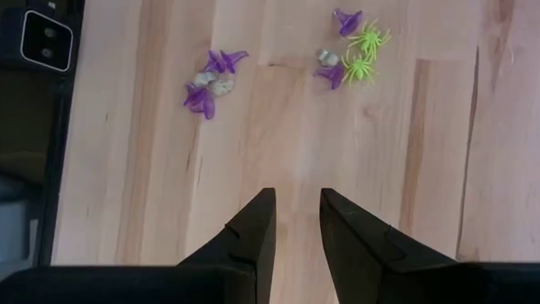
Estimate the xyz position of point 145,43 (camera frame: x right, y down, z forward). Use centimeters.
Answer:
(-11.9, -10.4, 28.5)

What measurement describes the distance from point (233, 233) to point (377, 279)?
0.03 m

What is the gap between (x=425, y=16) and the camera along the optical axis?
235mm

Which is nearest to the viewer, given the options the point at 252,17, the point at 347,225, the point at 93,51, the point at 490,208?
the point at 347,225

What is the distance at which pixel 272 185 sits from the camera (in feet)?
0.83

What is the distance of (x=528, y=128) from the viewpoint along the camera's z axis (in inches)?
8.51

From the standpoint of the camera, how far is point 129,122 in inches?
11.18

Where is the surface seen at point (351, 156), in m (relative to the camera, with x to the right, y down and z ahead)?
(0.067, 0.003, 0.242)

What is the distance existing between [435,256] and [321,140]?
0.19 m

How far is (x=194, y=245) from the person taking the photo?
26.5 cm

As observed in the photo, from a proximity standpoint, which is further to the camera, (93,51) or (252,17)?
(93,51)

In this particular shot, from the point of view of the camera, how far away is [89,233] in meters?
0.29

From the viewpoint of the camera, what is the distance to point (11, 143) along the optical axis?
31.0 cm

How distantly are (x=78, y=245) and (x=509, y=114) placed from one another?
39.2 centimetres

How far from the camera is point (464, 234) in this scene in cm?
22.1

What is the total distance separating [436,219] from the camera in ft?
0.74

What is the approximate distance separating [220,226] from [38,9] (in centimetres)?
24.7

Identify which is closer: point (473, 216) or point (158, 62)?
point (473, 216)

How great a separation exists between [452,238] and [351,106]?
0.422 ft

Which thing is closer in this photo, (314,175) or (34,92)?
(314,175)

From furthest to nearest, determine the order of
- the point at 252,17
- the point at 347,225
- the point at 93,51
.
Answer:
the point at 93,51, the point at 252,17, the point at 347,225

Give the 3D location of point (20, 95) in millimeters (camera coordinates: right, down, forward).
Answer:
(-257, -58, 309)

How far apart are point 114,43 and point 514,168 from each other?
36.4 centimetres
